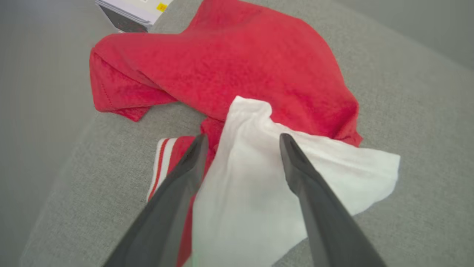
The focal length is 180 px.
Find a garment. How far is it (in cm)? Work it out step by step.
Pixel: (249, 53)
Edge pixels: (91, 82), (339, 69)
Size in pixels = sqrt((339 - 91)^2 + (82 - 69)^2) = 248 px
Real size ≈ 20.9 cm
Distance = focal length * real size / size in pixels = 180 * 20.9 / 248 = 15.2 cm
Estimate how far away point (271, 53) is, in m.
0.14
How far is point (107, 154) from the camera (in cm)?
17.0
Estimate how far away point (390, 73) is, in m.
0.19
